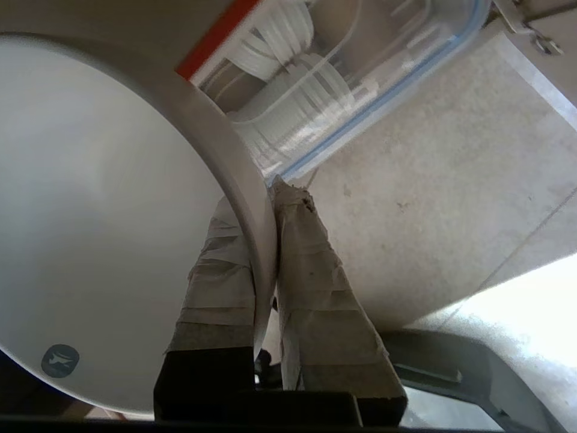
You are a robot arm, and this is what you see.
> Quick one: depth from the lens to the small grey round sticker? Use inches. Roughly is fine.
approximately 5 inches
